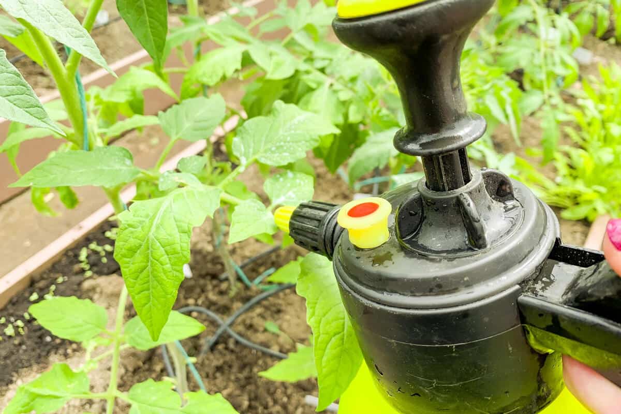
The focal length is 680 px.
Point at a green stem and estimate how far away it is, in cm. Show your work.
Pixel: (59, 80)
Edges: (24, 19), (80, 146)
Size in the image = sqrt((80 - 24)^2 + (146 - 19)^2) = 139 px
True size ≈ 8.2 cm
Depth = focal length * true size / size in the image = 680 * 8.2 / 139 = 40.1 cm
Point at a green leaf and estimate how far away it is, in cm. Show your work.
Pixel: (160, 249)
Edges: (137, 314), (181, 188)
Size in the image = sqrt((181 - 137)^2 + (314 - 188)^2) = 133 px
True size ≈ 7.2 cm
Depth = focal length * true size / size in the image = 680 * 7.2 / 133 = 36.8 cm
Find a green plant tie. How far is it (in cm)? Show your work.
Pixel: (80, 104)
Edges: (69, 47), (88, 150)
Size in the image = sqrt((88 - 69)^2 + (150 - 47)^2) = 105 px
True size ≈ 6.4 cm
Depth = focal length * true size / size in the image = 680 * 6.4 / 105 = 41.4 cm
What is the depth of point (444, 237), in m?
0.289
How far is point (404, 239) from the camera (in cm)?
29.8
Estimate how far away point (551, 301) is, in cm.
27.0
